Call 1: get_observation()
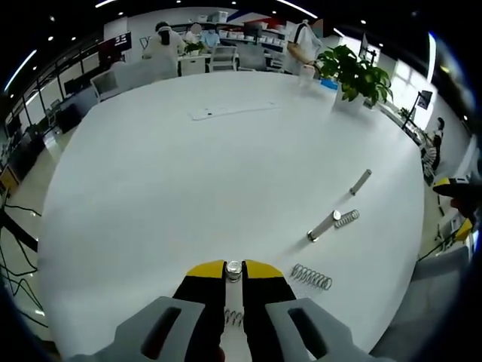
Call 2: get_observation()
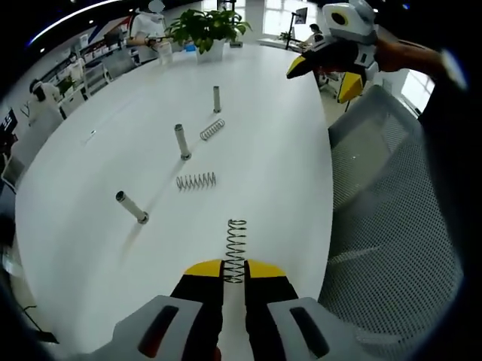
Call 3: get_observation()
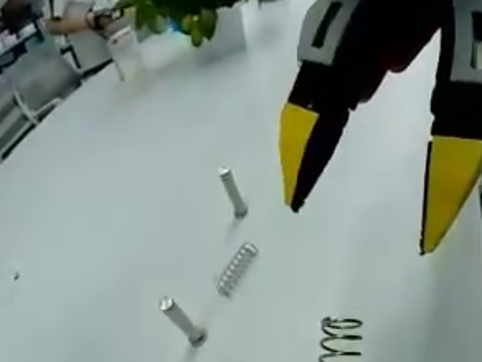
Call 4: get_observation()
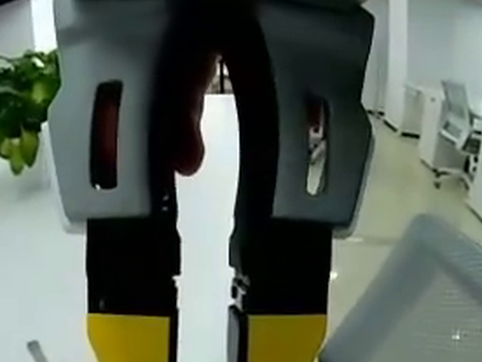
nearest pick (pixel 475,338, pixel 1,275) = pixel 475,338
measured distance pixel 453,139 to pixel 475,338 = 295.0cm
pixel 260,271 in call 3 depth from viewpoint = 30.4cm
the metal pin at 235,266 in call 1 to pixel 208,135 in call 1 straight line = 26.4cm
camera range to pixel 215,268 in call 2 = 9.1cm
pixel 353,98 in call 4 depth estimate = 9.5cm
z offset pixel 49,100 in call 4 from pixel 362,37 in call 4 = 55.9cm
